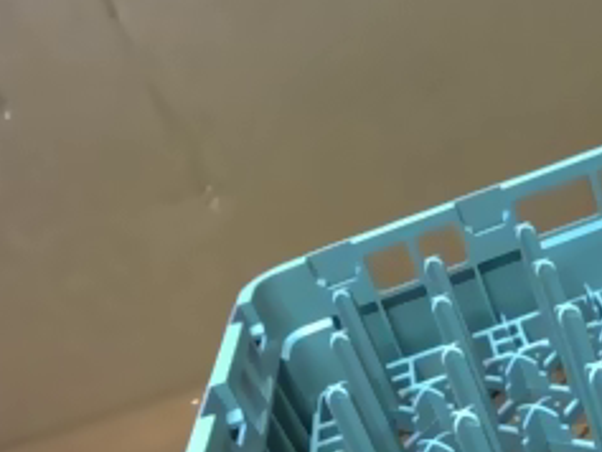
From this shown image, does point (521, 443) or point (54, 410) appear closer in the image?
point (521, 443)

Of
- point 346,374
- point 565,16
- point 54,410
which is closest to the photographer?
point 346,374

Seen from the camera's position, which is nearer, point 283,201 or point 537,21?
point 537,21

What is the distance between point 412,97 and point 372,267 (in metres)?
0.138

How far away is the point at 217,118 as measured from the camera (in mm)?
606

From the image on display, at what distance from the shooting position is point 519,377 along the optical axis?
0.438 metres

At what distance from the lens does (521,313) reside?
1.626 feet

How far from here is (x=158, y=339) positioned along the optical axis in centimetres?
66.8

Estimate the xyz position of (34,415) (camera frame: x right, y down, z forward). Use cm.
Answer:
(-21.1, 15.5, 70.4)

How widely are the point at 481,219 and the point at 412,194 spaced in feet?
0.401

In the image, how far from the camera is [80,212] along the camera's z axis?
0.640 meters

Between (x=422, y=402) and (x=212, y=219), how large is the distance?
0.243 meters

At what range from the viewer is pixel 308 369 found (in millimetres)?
498

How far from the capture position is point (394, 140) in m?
0.595

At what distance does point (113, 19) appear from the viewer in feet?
1.943

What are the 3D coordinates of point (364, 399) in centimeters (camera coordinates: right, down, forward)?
(3.6, 9.7, 45.4)

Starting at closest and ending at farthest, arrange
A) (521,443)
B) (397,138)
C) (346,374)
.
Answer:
(521,443) → (346,374) → (397,138)

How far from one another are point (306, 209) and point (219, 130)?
8.1 centimetres

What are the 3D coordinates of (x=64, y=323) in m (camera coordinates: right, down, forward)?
(-0.177, 0.077, 0.673)

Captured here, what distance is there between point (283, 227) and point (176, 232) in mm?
78

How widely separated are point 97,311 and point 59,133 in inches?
5.37

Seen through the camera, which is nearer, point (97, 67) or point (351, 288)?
point (351, 288)

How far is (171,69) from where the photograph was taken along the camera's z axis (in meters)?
0.598
